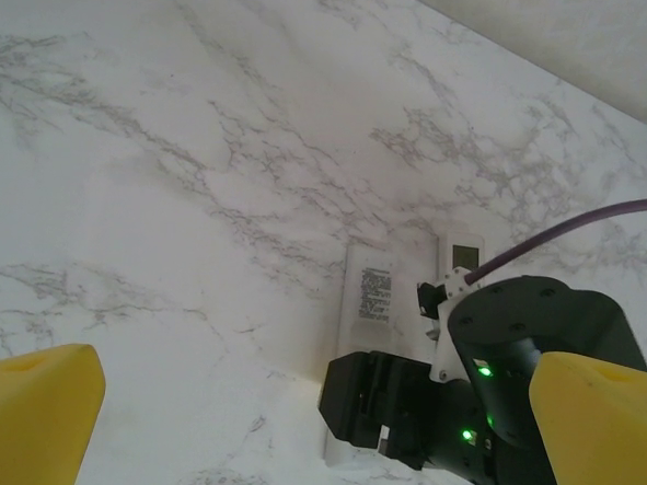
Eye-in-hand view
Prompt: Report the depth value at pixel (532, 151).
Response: 21.0 in.

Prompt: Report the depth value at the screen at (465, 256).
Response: 17.0 in.

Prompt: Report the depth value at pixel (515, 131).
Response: 20.5 in.

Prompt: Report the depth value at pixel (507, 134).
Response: 20.2 in.

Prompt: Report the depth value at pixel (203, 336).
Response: 12.3 in.

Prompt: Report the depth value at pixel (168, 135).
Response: 12.3 in.

